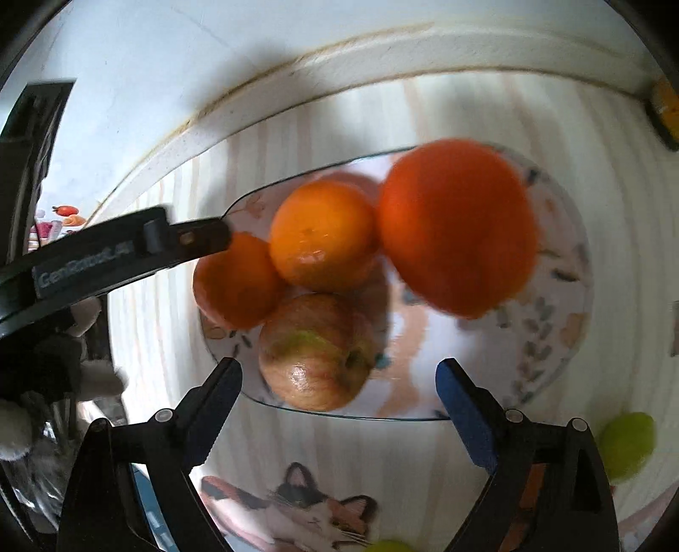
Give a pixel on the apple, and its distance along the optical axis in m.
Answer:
[315, 353], 0.115 m

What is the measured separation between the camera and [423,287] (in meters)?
0.104

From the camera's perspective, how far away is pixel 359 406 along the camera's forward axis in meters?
0.150

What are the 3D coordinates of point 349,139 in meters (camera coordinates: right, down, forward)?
(0.009, -0.114, 0.178)

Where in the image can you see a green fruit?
(626, 446)

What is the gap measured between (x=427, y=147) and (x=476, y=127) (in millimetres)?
99

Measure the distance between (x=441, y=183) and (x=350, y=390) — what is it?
103 mm

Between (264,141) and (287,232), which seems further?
(264,141)

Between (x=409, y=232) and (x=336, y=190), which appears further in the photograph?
(x=336, y=190)

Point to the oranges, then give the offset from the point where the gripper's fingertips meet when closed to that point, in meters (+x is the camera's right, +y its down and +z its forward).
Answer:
[324,234], offset (-0.008, -0.062, -0.006)

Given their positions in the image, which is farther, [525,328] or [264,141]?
[264,141]

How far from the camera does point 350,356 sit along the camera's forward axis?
12.2 cm

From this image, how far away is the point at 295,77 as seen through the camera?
0.160m

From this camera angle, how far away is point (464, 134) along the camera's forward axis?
5.74 inches

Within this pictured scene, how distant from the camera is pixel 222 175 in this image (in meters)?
0.229

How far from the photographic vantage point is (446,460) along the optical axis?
0.150 metres

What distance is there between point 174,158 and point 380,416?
0.332 meters

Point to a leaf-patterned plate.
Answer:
(548, 340)

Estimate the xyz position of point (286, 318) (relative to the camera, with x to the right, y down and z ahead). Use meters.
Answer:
(-0.025, 0.014, 0.126)

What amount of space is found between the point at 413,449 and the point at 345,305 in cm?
12.3

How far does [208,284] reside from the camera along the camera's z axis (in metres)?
0.138
